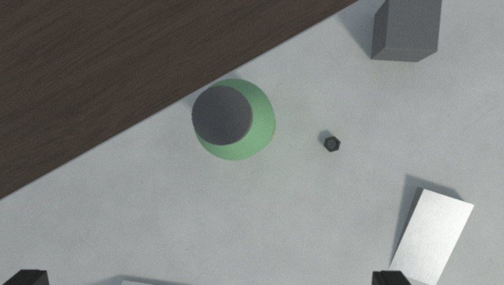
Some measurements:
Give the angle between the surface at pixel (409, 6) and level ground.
0°

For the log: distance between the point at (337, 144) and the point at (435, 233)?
0.11 meters

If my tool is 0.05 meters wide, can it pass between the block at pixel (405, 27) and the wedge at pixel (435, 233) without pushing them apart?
yep

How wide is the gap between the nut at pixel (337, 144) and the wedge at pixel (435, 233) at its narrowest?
0.08 meters

